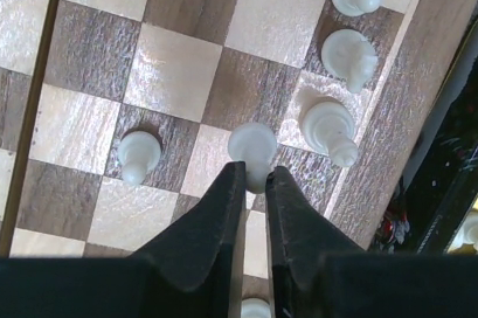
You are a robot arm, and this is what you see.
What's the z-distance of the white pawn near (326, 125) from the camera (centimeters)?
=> 18.4 cm.
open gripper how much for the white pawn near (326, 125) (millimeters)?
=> 18 mm.
